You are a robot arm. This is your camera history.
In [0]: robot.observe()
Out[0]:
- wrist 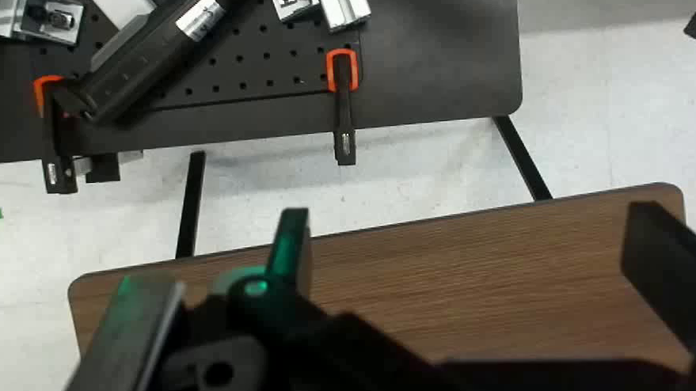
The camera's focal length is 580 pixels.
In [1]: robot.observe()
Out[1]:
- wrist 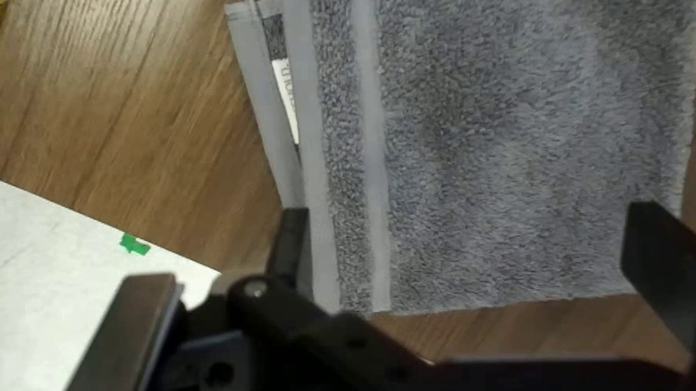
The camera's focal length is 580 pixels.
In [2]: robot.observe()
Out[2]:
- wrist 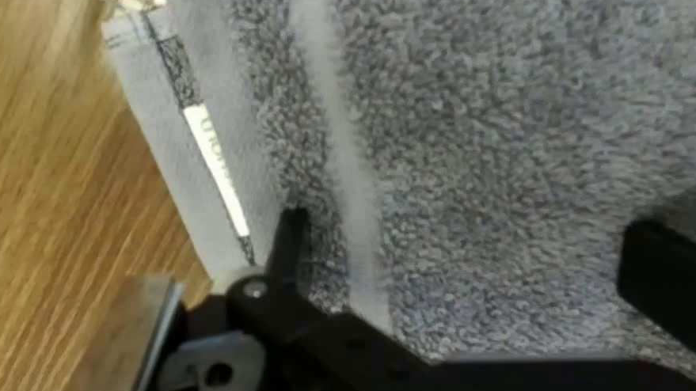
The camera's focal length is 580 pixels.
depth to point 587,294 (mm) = 161
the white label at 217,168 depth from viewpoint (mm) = 166
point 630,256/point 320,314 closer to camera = point 320,314
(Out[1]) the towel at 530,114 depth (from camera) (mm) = 246
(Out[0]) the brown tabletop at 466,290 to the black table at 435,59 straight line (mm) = 231
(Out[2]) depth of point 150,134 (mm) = 166
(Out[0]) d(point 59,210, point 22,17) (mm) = 886
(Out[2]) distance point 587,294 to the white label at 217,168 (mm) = 110
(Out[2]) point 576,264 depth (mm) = 157
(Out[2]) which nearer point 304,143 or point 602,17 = point 602,17
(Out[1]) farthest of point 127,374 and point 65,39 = point 65,39
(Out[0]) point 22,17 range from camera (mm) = 510
